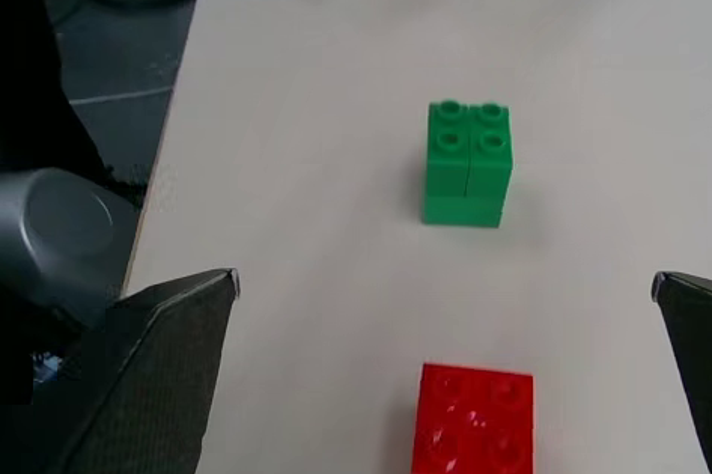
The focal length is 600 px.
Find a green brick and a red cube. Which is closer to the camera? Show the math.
Green brick: pixel (489, 167), depth: about 20.3 cm
Red cube: pixel (473, 420), depth: about 15.2 cm
Compare the depths: 15.2 < 20.3
Closer: red cube
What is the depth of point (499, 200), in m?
0.216
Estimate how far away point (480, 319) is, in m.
0.209
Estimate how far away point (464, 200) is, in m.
0.218
